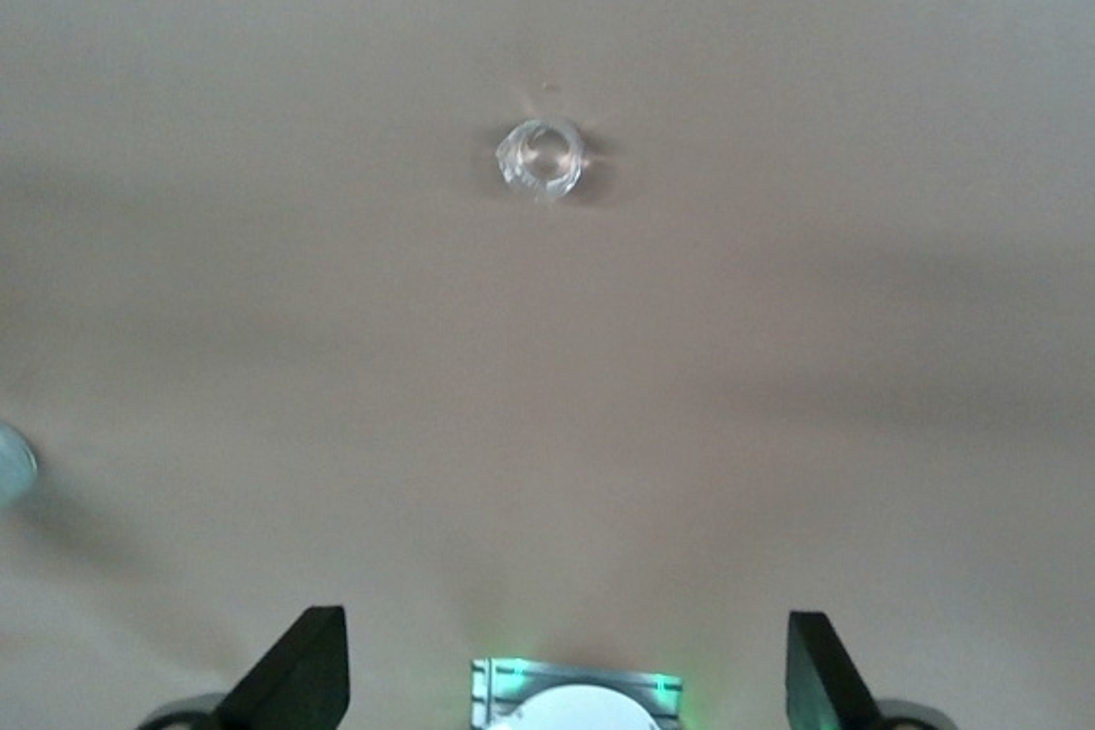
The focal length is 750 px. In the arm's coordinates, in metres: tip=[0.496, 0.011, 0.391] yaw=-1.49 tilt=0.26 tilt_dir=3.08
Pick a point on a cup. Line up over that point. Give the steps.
Cup: at (538, 157)
Going straight down, the gripper lands at: (621, 235)
Error right in the picture ≈ -0.057 m
Error up in the picture ≈ 0.055 m
Picture right, in the arm's axes = (cos(yaw), sin(yaw)) = (cos(-1.49), sin(-1.49)) = (0.081, -0.997)
Picture up, in the arm's axes = (-sin(yaw), cos(yaw)) = (0.997, 0.081)
Move = error right × picture right + error up × picture up = -0.057 × (0.081, -0.997) + 0.055 × (0.997, 0.081) = (0.050, 0.061) m
Target = tip + move = (0.496, 0.011) + (0.050, 0.061) = (0.546, 0.072) m
Distance to move = √(0.050² + 0.061²) = 0.079 m
Lined up before moving (within 0.02 m)? 0.079 ≥ 0.02, so no
